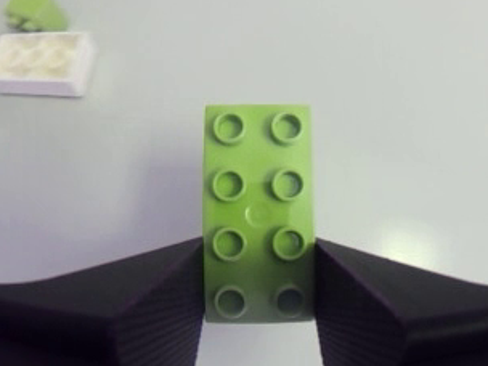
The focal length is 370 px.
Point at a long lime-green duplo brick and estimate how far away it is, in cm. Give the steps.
Position in the image: (259, 209)
Edge pixels: (259, 105), (259, 323)
Size in the image = 323 - 105 = 218 px
Actual size ≈ 6.3 cm
Distance from the camera = focal length * actual size / size in the image = 370 * 6.3 / 218 = 10.7 cm
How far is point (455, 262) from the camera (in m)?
0.17
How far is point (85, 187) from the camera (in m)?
0.17
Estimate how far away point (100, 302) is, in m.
0.05
